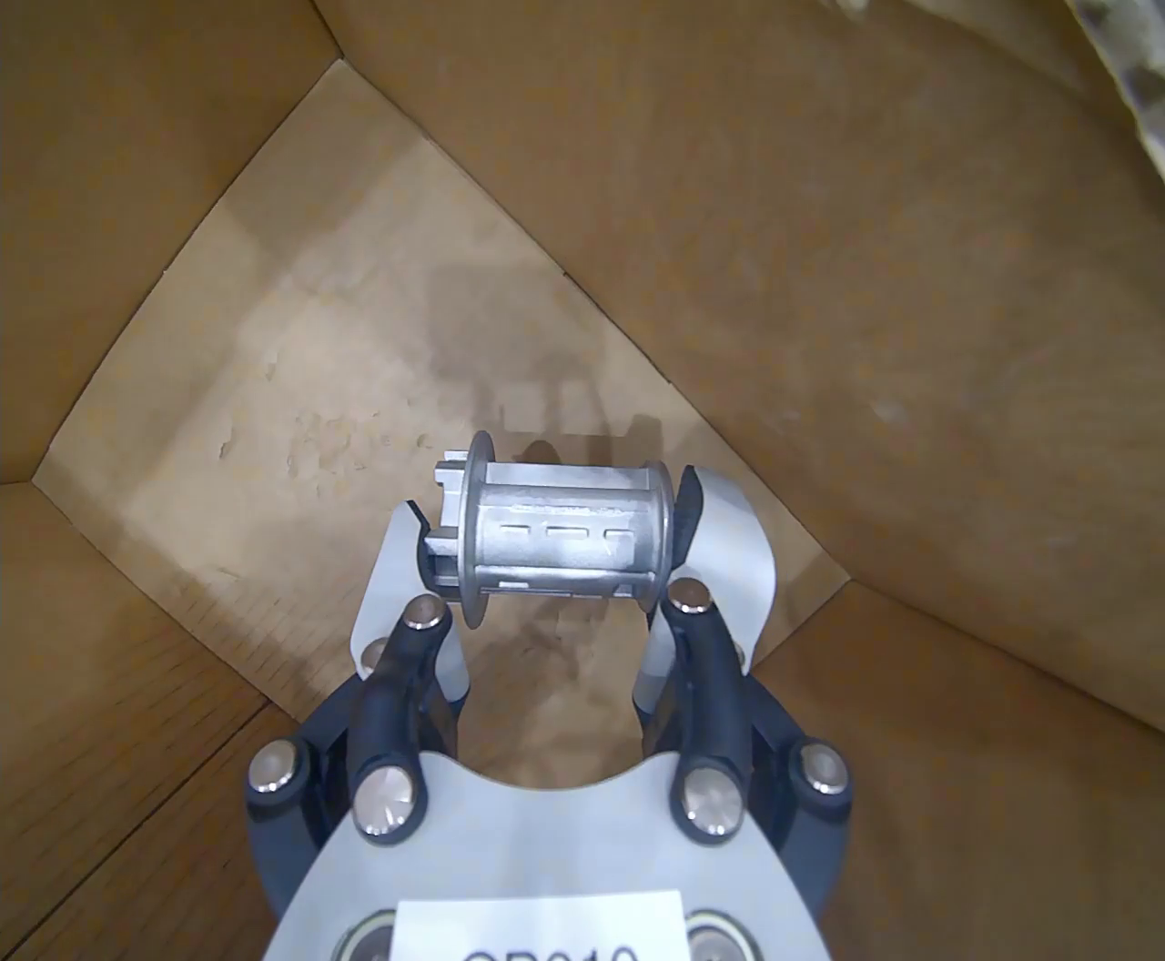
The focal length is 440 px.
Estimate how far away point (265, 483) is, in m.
0.173
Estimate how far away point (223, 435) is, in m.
0.170
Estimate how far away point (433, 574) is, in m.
0.106
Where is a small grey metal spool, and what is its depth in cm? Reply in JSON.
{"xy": [520, 529], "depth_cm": 10.1}
